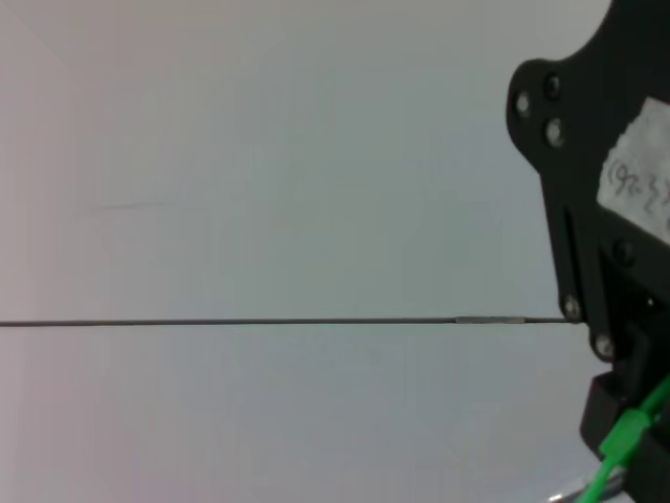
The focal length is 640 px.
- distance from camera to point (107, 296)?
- 438 millimeters
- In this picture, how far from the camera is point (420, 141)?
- 420 millimeters
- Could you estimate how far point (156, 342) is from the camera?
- 433 millimeters
